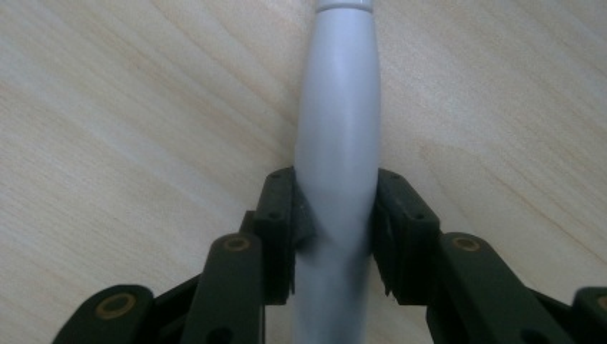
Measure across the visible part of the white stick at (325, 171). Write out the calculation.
Actual size ≈ 2.2 cm
Opposite edges: (296, 171), (377, 172)
Apparent size = sqrt((377 - 296)^2 + (172 - 171)^2) = 81 px
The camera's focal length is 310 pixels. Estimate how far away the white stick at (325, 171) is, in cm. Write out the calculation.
Distance = focal length * actual size / apparent size = 310 * 2.2 / 81 = 8.4 cm
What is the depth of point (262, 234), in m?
0.072
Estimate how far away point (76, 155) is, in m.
0.112
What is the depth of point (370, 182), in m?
0.085
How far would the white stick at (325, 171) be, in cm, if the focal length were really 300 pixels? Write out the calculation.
Distance = focal length * actual size / apparent size = 300 * 2.2 / 81 = 8.1 cm
